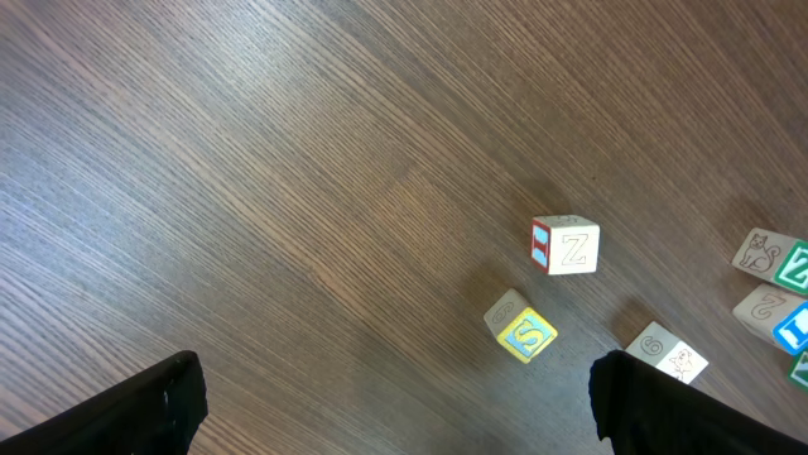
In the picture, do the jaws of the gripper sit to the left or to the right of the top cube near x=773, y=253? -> left
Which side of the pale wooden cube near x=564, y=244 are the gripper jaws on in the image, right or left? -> left
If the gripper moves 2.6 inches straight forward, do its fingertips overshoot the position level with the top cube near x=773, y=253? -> no
